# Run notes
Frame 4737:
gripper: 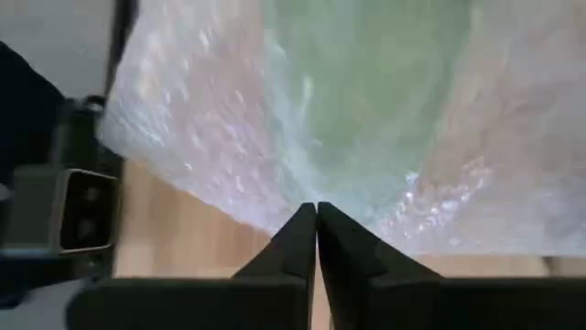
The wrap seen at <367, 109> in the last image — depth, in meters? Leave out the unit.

0.195

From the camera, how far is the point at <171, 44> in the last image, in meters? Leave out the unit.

0.204

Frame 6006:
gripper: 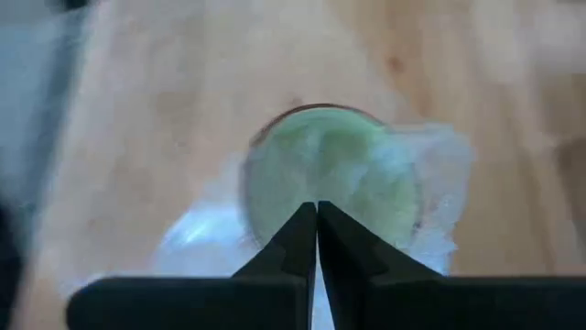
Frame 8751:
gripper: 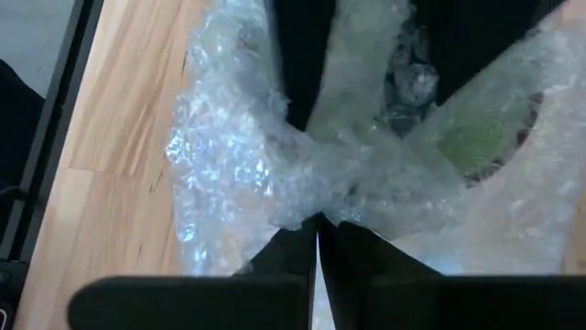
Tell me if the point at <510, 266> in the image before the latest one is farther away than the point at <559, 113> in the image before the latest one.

no

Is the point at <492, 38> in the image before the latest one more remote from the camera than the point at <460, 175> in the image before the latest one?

yes

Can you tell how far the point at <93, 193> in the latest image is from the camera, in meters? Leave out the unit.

0.166

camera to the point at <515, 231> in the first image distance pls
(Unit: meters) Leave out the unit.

0.184

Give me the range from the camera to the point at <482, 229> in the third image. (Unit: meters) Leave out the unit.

0.166

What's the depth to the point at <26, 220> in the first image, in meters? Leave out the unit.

0.142

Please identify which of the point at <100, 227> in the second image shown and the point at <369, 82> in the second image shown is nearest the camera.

point at <100, 227> in the second image shown

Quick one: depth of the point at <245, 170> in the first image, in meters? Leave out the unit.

0.190

